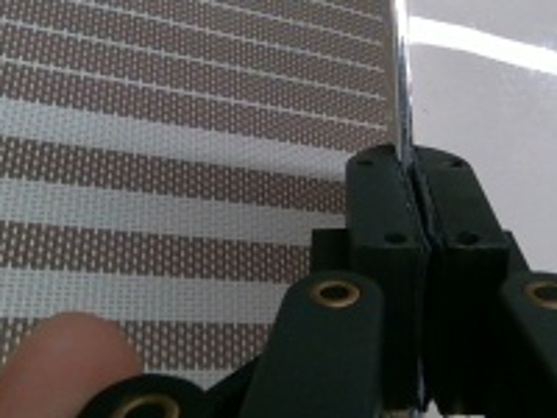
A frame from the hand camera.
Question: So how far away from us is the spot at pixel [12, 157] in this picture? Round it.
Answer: The depth is 16 centimeters.

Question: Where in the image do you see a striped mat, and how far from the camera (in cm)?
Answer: [43, 82], 17 centimeters

